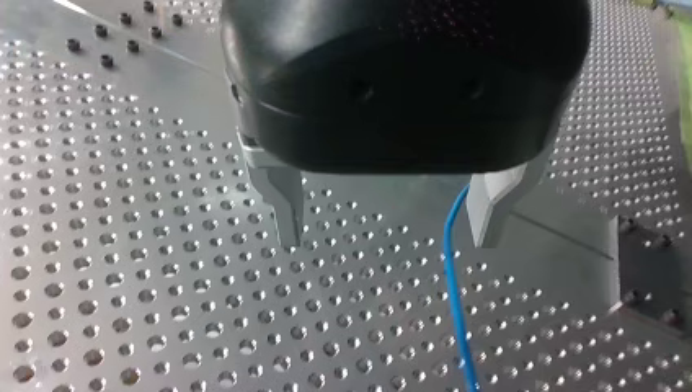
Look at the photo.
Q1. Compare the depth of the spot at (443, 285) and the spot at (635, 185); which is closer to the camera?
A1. the spot at (443, 285)

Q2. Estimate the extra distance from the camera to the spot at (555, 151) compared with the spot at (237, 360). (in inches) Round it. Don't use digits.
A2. eight inches

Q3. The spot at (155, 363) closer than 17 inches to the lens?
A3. yes

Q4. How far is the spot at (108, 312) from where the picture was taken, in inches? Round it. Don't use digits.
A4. ten inches

